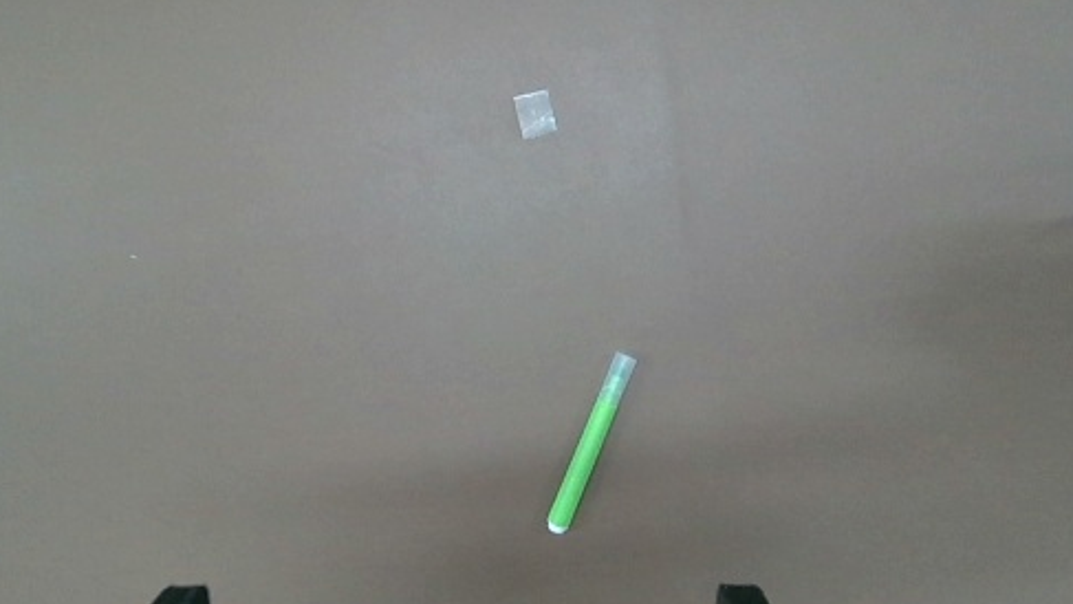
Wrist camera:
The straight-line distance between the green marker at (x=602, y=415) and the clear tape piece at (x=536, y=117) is 20.8 centimetres.
